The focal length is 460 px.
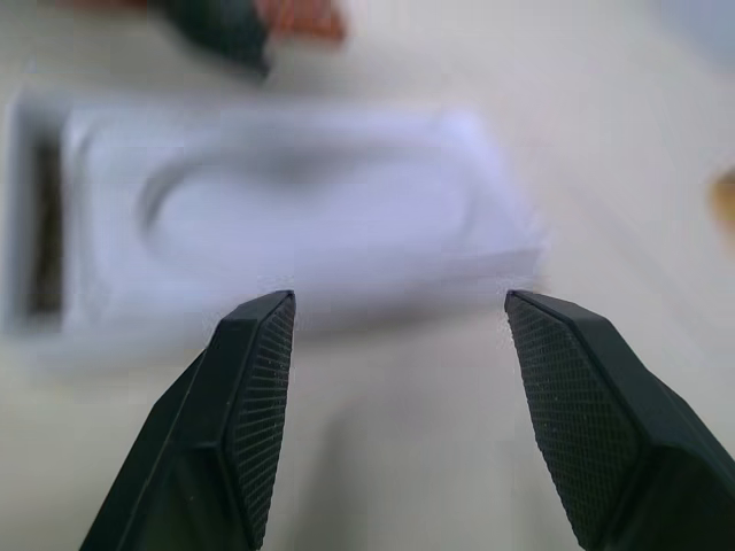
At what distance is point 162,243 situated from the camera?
159 millimetres

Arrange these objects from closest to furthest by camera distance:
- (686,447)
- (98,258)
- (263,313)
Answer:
1. (686,447)
2. (263,313)
3. (98,258)

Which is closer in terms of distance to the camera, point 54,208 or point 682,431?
point 682,431

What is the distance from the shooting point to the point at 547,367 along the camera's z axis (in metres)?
0.081

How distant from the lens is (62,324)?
0.435 feet

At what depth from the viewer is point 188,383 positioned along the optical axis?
6.6cm

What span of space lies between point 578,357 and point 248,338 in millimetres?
52

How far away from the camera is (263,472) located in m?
0.071

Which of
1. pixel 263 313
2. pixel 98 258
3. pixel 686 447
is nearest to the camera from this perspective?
pixel 686 447

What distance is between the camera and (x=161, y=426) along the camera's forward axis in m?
0.061

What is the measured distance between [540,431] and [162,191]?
0.153 meters

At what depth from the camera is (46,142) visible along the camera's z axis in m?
0.168

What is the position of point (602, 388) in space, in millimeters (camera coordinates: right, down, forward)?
(34, 16, 64)

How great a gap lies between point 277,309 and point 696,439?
0.218 ft

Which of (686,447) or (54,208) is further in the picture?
(54,208)

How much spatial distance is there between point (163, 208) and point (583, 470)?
0.514ft

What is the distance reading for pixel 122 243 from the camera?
15.4 centimetres

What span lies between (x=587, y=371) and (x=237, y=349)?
5.3 centimetres

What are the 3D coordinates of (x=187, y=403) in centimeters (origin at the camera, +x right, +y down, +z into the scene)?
(-2.4, 1.8, 6.3)

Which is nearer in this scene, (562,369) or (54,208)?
(562,369)

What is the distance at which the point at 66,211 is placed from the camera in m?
0.155

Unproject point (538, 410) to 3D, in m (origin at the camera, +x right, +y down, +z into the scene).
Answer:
(0.033, 0.026, 0.085)

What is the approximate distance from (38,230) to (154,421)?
122mm
